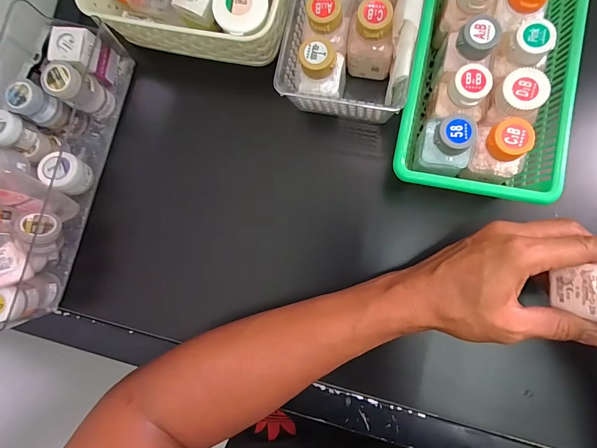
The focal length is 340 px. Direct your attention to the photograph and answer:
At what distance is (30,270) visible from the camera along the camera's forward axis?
327mm

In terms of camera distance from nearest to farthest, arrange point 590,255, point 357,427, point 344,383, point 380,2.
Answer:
point 590,255
point 380,2
point 357,427
point 344,383

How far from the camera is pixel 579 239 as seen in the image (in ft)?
0.755

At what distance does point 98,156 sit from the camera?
0.385 m

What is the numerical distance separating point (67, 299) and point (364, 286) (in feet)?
1.081

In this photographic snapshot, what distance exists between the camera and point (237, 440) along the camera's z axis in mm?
471

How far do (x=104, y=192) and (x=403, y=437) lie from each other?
0.400 metres

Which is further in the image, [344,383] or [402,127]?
[344,383]

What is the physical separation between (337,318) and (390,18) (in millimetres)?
247

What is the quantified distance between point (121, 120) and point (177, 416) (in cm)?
30.9

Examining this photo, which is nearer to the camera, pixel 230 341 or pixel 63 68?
pixel 230 341

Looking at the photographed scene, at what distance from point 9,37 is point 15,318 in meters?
0.303

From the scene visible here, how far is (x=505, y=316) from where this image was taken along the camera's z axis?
9.30 inches

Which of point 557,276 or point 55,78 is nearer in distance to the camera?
point 557,276

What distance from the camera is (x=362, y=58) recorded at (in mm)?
307

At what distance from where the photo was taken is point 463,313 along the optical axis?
0.797ft

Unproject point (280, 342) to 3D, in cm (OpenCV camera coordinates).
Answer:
(-1.3, 9.2, 26.5)

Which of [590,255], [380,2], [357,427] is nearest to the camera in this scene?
[590,255]

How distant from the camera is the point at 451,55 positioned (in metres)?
0.284

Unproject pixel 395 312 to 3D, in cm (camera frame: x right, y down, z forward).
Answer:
(7.7, 7.0, 25.9)

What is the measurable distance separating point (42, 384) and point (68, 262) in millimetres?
367

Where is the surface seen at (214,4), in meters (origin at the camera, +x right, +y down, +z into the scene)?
(-0.076, -0.203, 0.318)

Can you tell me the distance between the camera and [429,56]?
1.079 ft
